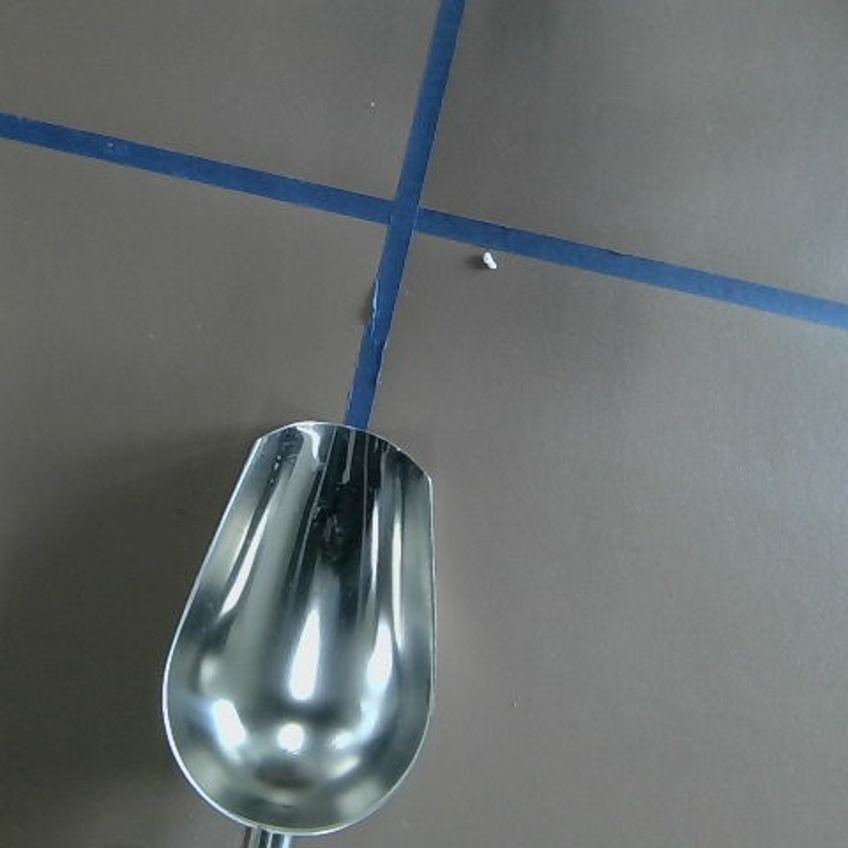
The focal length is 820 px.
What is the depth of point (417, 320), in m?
0.337
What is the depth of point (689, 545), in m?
0.338
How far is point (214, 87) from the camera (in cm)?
33.7
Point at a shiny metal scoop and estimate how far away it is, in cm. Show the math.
Pixel: (299, 675)
Endpoints: (177, 634), (433, 634)
Apparent span = 433 - 177 = 256 px
Real span: about 9.8 cm
Depth = focal length * real span / apparent span = 820 * 9.8 / 256 = 31.4 cm
